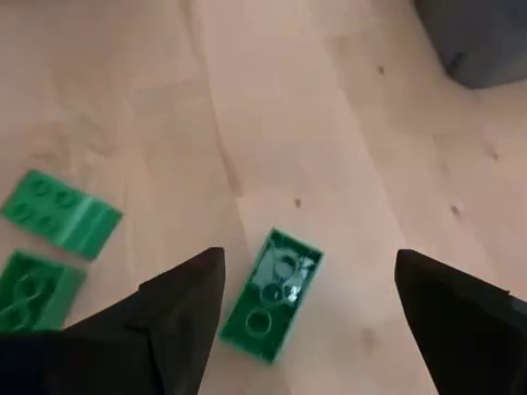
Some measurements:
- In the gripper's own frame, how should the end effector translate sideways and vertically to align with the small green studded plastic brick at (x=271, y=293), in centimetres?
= 1.6 to the left and 5.9 down
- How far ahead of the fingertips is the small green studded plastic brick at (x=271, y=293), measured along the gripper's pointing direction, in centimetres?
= 6.5
